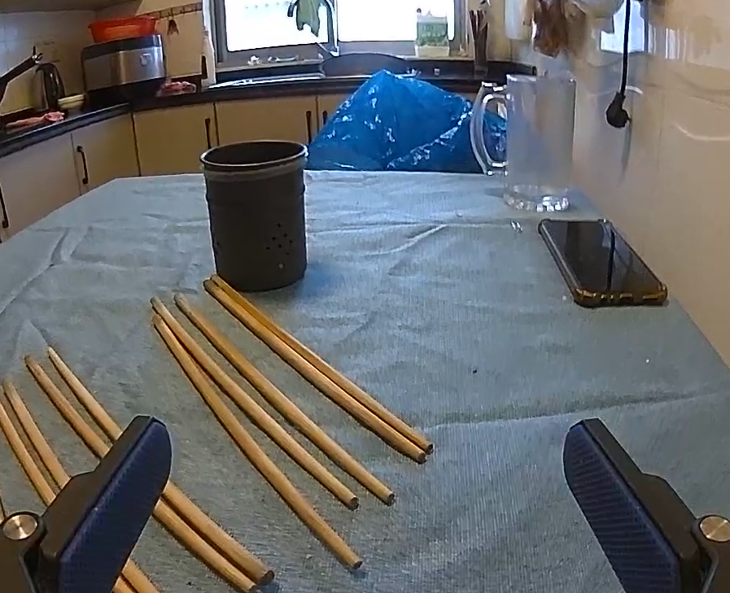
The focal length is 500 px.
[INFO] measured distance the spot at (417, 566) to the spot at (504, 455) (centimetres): 7
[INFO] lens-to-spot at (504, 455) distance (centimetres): 22
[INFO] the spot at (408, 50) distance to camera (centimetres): 197
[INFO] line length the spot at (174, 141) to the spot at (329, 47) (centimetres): 70
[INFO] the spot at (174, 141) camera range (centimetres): 164
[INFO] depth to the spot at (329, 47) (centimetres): 179
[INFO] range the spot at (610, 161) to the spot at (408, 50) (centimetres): 147
